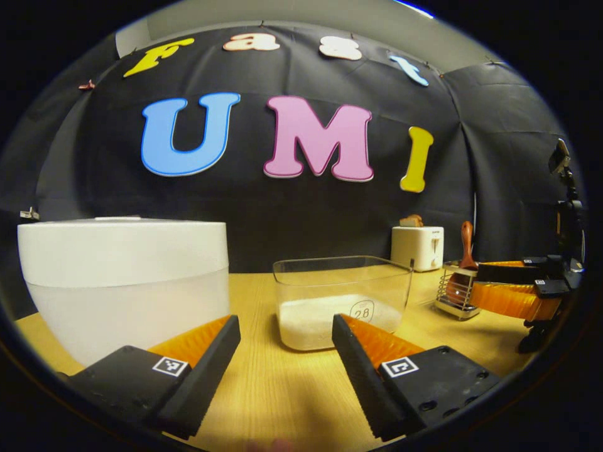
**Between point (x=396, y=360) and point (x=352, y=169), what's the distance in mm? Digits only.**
628

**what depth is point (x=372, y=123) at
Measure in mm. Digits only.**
607

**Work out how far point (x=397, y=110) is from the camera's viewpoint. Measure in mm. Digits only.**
633

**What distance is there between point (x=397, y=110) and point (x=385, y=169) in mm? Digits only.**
331

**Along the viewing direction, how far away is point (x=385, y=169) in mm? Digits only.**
655

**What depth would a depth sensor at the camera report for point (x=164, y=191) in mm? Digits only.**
490

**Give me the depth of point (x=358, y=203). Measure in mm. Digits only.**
658

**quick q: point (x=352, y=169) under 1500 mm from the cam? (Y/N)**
Y.

